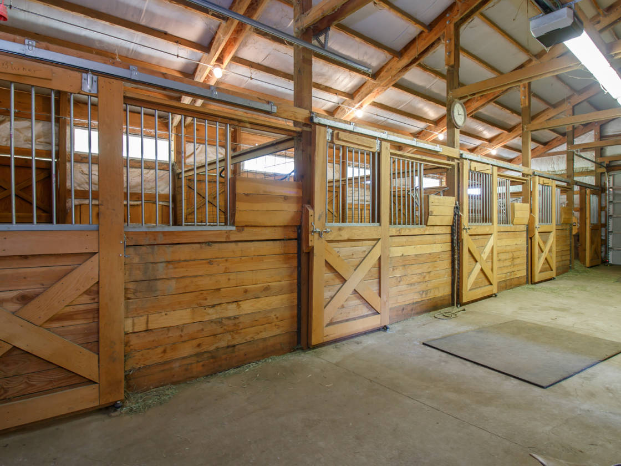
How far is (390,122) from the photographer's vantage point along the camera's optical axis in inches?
390

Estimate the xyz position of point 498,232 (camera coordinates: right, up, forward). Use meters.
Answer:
(3.24, 0.01, 5.98)

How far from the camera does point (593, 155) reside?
36.6 feet

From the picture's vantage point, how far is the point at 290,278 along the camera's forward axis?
126 inches

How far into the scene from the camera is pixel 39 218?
3.87 metres

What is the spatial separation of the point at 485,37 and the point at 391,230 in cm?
530

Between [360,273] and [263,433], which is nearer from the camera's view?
[263,433]

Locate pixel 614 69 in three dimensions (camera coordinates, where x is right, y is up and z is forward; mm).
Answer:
(3738, 2011, 4285)

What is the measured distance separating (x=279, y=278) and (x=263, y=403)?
1105mm

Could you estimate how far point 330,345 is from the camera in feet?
11.3

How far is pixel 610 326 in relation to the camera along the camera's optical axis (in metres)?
4.11

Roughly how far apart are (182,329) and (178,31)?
16.6ft

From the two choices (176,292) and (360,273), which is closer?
(176,292)

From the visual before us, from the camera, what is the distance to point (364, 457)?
176cm

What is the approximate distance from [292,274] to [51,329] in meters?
1.84

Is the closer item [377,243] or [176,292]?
[176,292]

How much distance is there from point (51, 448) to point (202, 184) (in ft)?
15.9

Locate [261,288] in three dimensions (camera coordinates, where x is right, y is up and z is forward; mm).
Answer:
(-427, -490, 2995)

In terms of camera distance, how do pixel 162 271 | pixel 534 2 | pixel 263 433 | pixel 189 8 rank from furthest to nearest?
pixel 189 8, pixel 534 2, pixel 162 271, pixel 263 433

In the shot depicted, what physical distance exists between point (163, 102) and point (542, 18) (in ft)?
10.4

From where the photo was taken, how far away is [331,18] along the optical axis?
345cm

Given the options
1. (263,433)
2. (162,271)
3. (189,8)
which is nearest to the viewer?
(263,433)

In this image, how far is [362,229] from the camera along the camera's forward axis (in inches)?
148
